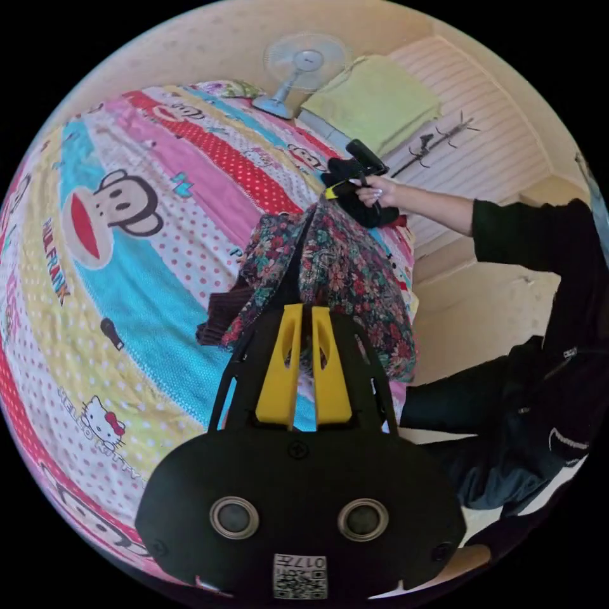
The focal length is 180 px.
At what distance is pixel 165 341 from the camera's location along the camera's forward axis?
0.548 feet

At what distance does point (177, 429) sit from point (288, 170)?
2.013 ft

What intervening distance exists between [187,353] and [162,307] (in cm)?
6.5

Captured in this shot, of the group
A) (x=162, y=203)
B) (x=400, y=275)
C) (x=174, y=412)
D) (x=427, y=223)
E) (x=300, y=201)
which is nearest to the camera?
(x=174, y=412)

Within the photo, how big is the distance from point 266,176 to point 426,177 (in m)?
2.065

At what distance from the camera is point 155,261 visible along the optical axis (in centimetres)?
18.1

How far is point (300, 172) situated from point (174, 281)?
0.491 meters

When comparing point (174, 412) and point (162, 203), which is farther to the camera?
point (162, 203)

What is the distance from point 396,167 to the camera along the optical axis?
140.1 cm

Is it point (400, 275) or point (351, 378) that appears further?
point (400, 275)

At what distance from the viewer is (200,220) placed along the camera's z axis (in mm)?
242

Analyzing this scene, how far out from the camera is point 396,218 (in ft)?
1.947

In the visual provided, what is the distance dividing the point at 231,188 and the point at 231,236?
127 mm

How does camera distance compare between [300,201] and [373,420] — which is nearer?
[373,420]

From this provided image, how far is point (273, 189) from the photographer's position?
359 mm

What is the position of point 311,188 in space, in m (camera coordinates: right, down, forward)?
(0.012, -0.363, 0.456)

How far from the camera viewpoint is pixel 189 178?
24.3 centimetres

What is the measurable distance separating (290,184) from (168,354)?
1.533 ft

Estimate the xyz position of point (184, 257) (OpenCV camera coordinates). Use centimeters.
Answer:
(-17.3, -7.6, 21.2)

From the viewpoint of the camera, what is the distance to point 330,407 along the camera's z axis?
0.213 ft

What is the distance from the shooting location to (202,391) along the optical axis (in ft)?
0.573

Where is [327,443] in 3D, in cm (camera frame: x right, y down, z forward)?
(0.6, 4.2, 4.8)

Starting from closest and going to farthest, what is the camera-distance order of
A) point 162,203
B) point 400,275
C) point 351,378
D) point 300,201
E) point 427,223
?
point 351,378
point 162,203
point 300,201
point 400,275
point 427,223
